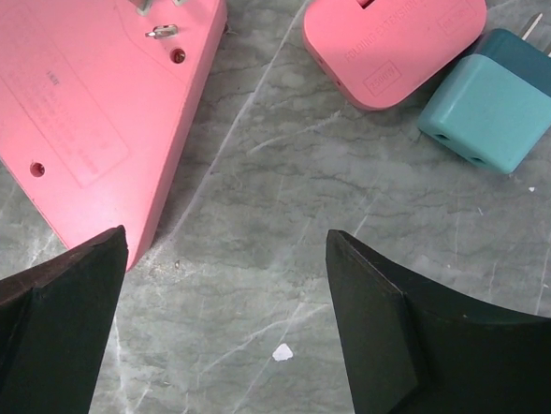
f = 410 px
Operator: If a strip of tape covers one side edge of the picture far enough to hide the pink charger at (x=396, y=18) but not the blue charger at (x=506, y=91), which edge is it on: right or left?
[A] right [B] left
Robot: B
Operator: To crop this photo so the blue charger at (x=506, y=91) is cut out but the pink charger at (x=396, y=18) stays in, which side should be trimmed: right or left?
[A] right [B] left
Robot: A
